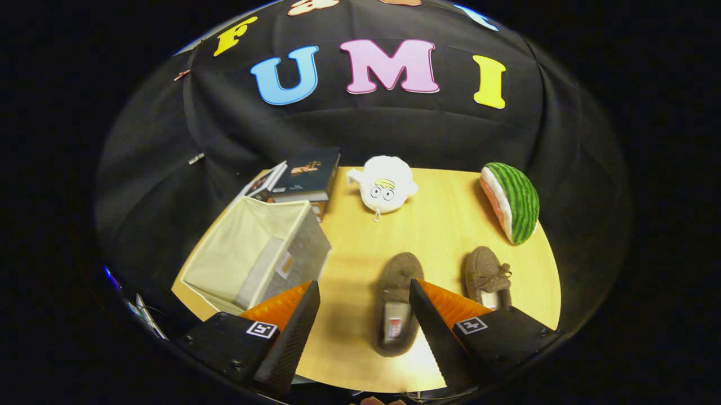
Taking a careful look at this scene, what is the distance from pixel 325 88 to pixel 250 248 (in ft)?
2.387

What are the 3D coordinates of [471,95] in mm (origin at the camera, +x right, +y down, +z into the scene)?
(446, -550, 532)

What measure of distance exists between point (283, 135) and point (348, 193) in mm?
506

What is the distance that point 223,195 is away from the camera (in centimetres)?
88.8

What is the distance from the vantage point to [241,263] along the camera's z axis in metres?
0.363

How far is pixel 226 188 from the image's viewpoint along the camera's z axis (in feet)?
2.929

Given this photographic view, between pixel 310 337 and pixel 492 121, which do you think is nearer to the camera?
pixel 310 337

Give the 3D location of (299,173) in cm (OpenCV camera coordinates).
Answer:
(-19.2, -12.4, 51.3)

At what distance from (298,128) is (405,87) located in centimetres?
51.5

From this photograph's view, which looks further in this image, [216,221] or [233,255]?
[216,221]

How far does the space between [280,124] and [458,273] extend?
3.114ft

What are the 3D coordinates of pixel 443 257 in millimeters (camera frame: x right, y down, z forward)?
(181, 125, 387)

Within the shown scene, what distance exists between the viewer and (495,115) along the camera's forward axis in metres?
0.569

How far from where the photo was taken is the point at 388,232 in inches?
18.44

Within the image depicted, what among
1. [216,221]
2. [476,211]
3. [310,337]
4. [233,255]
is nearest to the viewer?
[310,337]

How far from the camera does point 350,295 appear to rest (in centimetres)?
34.3

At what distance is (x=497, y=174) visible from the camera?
0.417 m

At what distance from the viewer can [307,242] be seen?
12.36 inches

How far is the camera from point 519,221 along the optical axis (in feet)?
1.124

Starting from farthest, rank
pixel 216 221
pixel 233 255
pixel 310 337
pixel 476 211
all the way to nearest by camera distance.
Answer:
pixel 216 221 > pixel 476 211 > pixel 233 255 > pixel 310 337

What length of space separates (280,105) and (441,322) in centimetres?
94.8

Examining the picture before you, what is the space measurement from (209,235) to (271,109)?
2.398 feet

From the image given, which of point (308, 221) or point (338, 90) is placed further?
point (338, 90)
